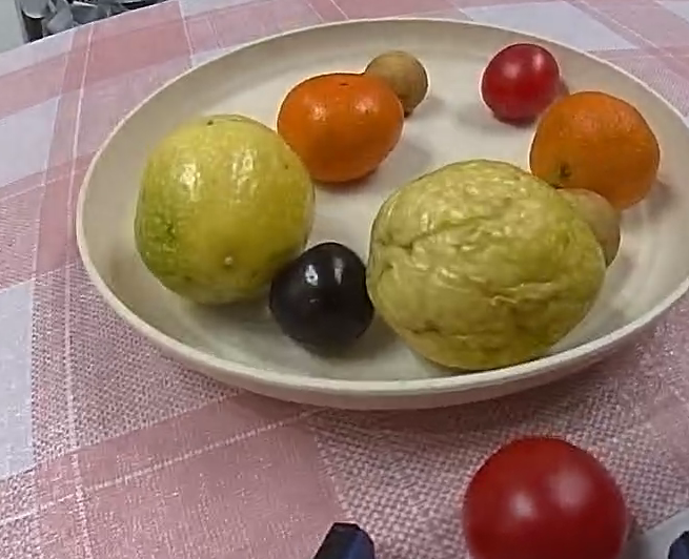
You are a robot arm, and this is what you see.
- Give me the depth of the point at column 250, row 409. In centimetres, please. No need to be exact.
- around 16 centimetres
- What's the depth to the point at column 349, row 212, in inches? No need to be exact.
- around 8 inches
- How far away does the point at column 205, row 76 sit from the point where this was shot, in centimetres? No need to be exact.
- around 24 centimetres
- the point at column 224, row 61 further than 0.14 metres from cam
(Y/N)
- Y
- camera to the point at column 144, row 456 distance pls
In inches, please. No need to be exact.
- around 6 inches
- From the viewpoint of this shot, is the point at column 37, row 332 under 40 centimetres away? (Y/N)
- Y
